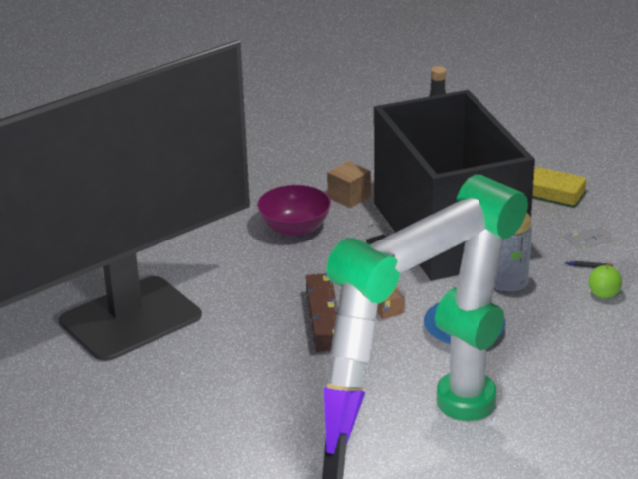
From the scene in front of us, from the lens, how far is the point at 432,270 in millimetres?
2611

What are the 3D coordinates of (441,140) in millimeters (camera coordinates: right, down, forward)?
(244, -198, 2823)

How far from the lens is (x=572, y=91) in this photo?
326.4cm

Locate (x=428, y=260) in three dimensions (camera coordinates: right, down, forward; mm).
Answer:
(202, 40, 2613)

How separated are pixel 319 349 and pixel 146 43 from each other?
136.1 centimetres

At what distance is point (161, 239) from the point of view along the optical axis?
250.5 cm

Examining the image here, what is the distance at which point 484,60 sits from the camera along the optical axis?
3.41 m

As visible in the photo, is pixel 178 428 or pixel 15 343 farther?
pixel 15 343

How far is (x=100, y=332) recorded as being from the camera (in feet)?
8.18

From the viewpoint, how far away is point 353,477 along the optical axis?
2.18 m

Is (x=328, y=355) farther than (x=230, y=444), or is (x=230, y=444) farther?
(x=328, y=355)

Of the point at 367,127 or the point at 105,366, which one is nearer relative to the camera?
the point at 105,366

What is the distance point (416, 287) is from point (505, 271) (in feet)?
0.56

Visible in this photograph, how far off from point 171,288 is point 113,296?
13.9 cm

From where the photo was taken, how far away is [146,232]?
8.115ft

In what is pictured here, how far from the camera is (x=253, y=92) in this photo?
329.7 centimetres

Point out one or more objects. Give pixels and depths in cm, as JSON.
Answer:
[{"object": "box", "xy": [321, 309], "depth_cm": 249.1}, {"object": "monitor", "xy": [122, 192], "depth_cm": 240.3}]

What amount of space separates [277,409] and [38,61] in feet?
4.88
